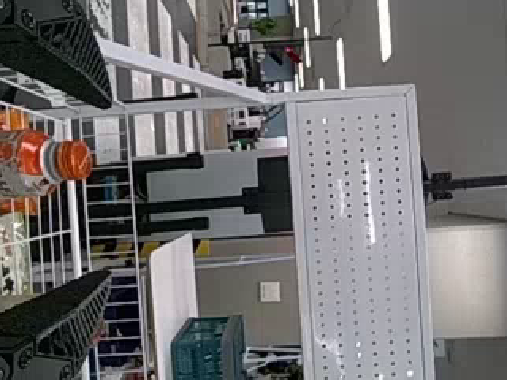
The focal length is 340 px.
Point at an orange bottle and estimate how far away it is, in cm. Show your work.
Pixel: (15, 163)
Endpoints: (22, 131), (27, 194)
Span in pixels = √((27 - 22)² + (194 - 131)²) = 63 px
Real span ≈ 5.8 cm
Distance = focal length · real span / span in pixels = 340 · 5.8 / 63 = 31.3 cm
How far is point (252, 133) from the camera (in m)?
8.13
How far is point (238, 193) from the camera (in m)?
2.17
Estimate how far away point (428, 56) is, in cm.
296.4
